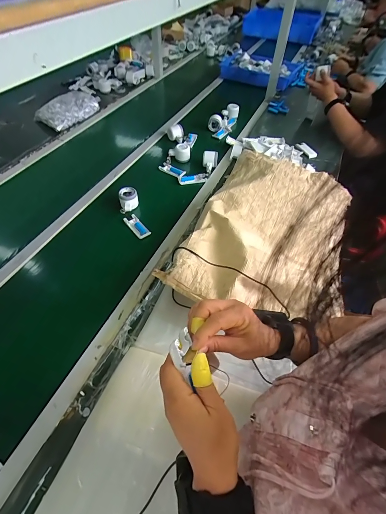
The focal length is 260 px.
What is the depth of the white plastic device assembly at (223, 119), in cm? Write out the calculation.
Edge pixels: (208, 129), (239, 108)
True span ≈ 17.3 cm
Span in the image = √((239 − 208)² + (129 − 108)²) = 37 px
Depth = focal length × true span ÷ span in the image = 260 × 17.3 ÷ 37 = 121.6 cm
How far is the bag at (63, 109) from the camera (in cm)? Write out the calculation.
Edge pixels: (38, 121), (92, 95)
True span ≈ 27.3 cm
Span in the image = √((92 − 38)² + (121 − 95)²) = 60 px
Depth = focal length × true span ÷ span in the image = 260 × 27.3 ÷ 60 = 118.3 cm
